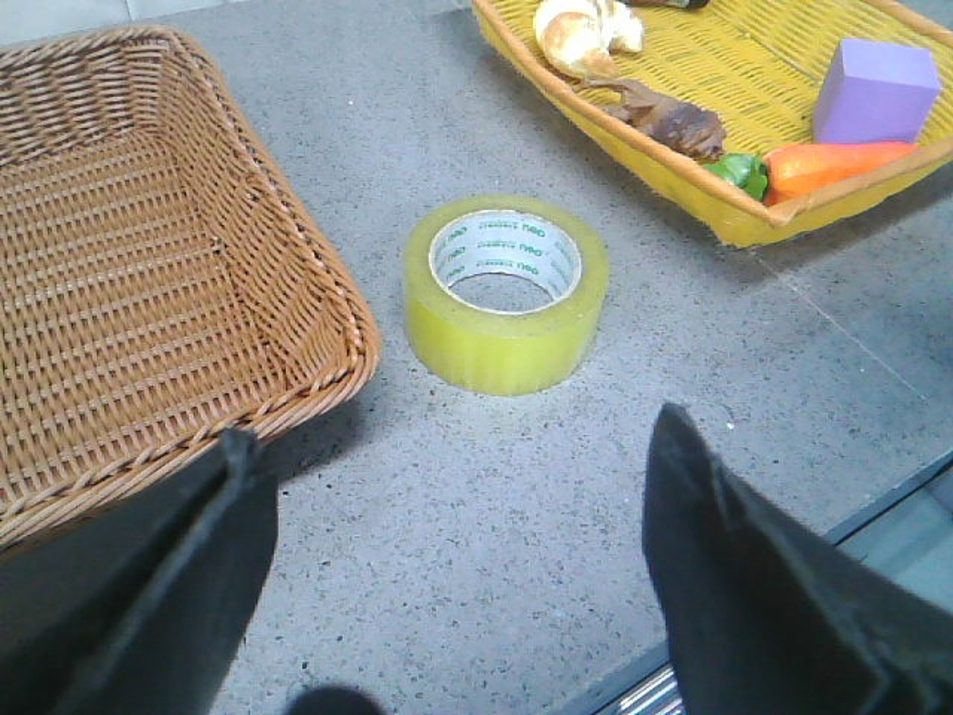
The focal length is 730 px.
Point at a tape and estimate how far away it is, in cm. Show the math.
Position in the image: (481, 349)
Edges: (405, 290), (601, 298)
Span in the image = √((601 - 405)² + (298 - 290)²) = 196 px
Actual span ≈ 10.0 cm
Distance = focal length × actual span / span in the image = 730 × 10.0 / 196 = 37.2 cm
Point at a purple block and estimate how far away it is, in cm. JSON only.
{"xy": [882, 88], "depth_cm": 48.0}
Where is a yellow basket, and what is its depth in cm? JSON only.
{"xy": [749, 60], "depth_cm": 63.1}
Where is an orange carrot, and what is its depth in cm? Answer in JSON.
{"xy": [798, 167], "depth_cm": 45.0}
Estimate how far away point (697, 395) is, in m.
0.39
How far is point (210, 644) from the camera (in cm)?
9.0
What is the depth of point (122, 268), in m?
0.41
